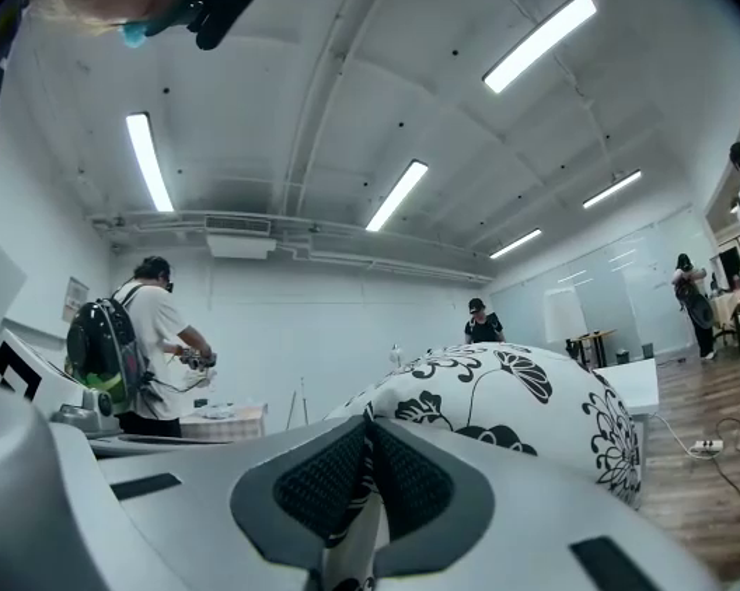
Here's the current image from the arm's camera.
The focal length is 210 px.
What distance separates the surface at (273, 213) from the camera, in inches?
120.5 in
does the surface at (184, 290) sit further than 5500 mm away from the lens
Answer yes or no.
no
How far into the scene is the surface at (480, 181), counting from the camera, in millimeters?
3340 mm
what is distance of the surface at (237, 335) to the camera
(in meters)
2.843 m
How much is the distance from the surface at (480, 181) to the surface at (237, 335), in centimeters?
479.2 cm
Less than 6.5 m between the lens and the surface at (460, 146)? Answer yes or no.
yes
